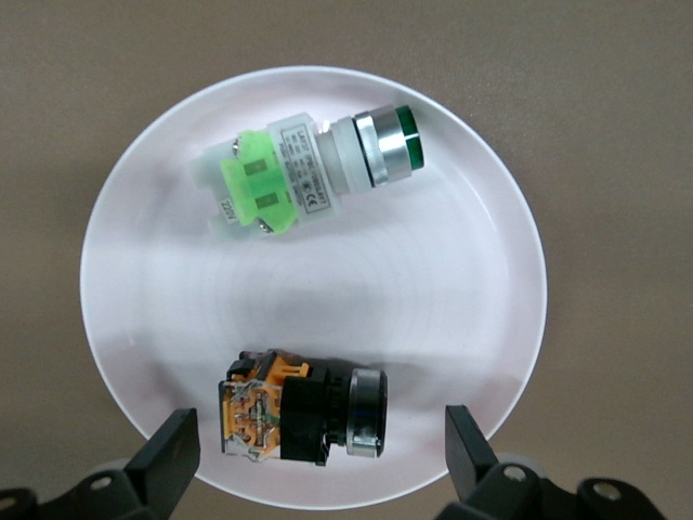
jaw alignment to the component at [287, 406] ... Left: 1.3 centimeters, then up: 0.3 centimeters.
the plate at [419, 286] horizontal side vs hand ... Right.
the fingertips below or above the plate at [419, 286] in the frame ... Below.
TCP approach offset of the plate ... 2.0 centimeters.
